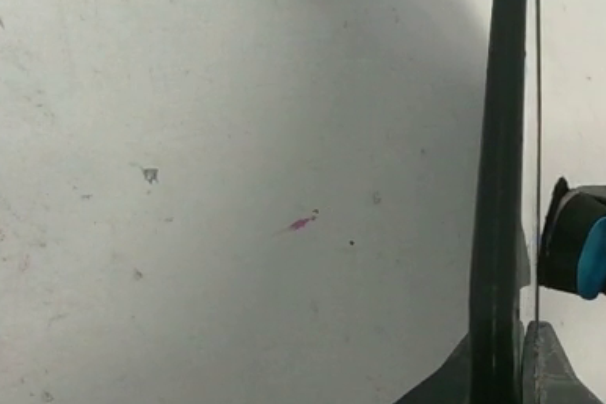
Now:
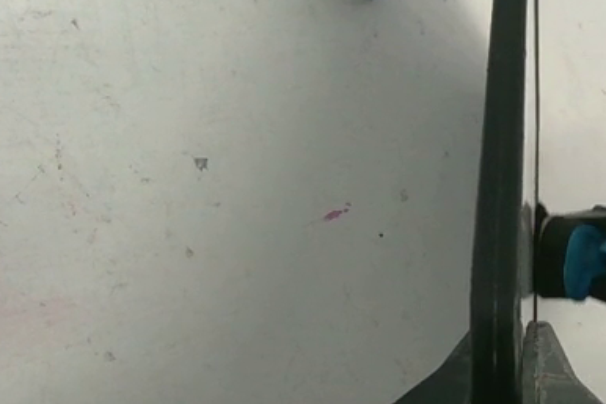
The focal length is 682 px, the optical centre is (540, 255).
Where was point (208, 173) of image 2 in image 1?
[158, 186]
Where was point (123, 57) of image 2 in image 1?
[58, 59]
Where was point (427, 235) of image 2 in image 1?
[402, 239]
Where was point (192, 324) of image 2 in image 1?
[142, 354]
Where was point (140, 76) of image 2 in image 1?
[79, 80]
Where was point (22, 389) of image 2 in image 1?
out of view
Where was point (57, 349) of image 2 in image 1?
out of view
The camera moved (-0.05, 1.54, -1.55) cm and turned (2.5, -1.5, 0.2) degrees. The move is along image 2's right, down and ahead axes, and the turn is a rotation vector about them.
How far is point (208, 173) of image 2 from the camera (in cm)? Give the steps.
In image 1: (158, 186)
Lens distortion: small
Corrected for the turn = (158, 186) rotated by (-2.5, 1.5, -0.2) degrees = (182, 218)
Disparity in y = 218 - 173 = 45 px
Pixels from centre = 218 - 255 = -37 px
Depth = (focal length * move down - pixels from centre * move ahead) / disparity = (682 * 1.54 - (-37) * (-1.55)) / 45 = (1050.28 - 57.35) / 45 = 992.93 / 45 = 22.1 cm
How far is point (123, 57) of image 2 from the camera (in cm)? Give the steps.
In image 1: (58, 59)
Lens distortion: too large to triangulate
Estimated depth ≈ 21.0 cm
